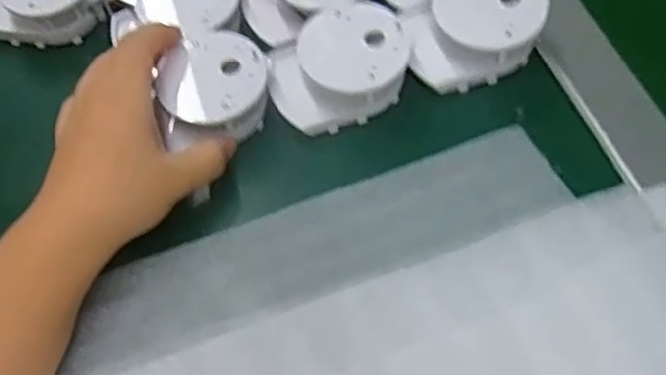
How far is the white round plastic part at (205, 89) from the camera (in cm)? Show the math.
Edges: (211, 31), (211, 137)
Physical span: about 6.3 cm
Span in the image = 137 - 31 = 106 px
Focal length: about 730 px
Depth = focal length * physical span / span in the image = 730 * 6.3 / 106 = 43.4 cm
